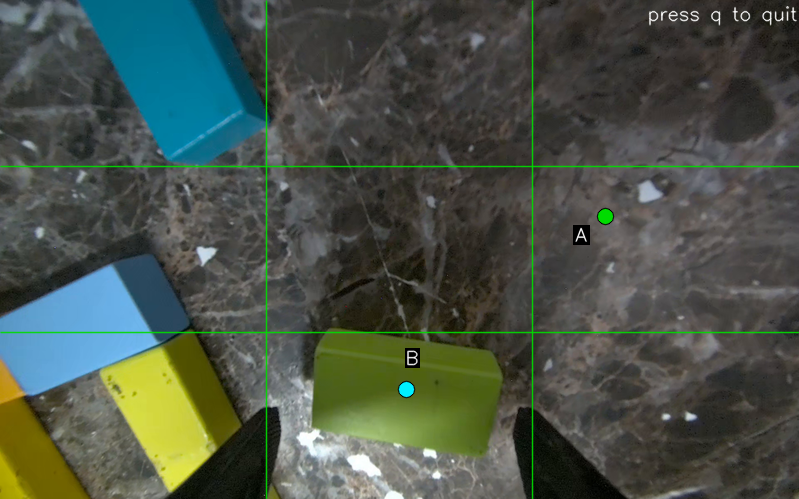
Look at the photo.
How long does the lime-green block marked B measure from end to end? around 59 mm
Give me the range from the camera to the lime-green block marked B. around 90 mm
